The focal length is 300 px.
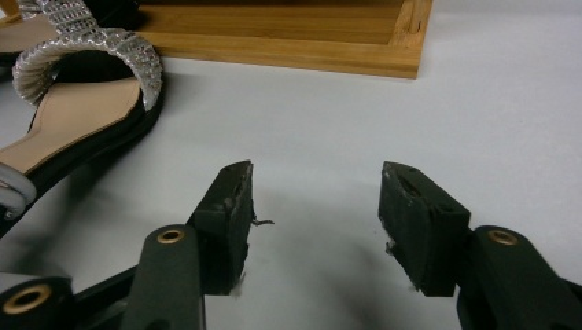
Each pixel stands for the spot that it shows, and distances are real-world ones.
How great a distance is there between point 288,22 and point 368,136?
0.136m

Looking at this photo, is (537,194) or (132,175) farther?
(132,175)

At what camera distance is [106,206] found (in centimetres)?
15.5

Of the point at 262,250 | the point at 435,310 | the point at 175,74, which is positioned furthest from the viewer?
the point at 175,74

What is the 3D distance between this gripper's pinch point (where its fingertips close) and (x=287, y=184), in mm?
35

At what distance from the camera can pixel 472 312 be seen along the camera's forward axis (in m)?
0.064

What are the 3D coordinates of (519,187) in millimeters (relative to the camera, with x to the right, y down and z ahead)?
(97, 10, 125)

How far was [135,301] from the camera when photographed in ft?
0.161

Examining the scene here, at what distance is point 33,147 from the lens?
14.6cm

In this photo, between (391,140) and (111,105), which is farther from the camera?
(111,105)

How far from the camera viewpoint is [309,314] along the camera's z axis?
0.108 m

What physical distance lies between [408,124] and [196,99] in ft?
0.442

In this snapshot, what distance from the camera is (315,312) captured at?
0.108 m

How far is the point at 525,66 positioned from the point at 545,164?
72 millimetres

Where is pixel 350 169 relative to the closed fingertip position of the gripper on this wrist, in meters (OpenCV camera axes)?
(0.020, -0.004, 0.033)

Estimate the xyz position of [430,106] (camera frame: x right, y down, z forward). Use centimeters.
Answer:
(7.6, -3.2, 16.2)

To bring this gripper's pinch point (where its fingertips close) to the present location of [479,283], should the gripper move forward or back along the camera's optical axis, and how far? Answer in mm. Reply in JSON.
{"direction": "back", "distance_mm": 51}

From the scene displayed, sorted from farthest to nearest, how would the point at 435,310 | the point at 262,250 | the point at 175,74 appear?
the point at 175,74 → the point at 262,250 → the point at 435,310

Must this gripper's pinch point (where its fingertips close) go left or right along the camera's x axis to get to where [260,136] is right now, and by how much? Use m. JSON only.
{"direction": "left", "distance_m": 0.026}

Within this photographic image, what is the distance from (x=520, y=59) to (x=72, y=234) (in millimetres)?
264

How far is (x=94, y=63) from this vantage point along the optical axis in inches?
8.33

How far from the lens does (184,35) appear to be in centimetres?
24.2

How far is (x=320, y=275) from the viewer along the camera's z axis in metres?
0.116

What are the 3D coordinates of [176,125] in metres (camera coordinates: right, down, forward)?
(-0.072, -0.024, 0.188)

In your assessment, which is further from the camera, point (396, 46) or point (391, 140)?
point (396, 46)

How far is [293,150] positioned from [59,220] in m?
0.127

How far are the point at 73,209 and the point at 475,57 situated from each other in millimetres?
248
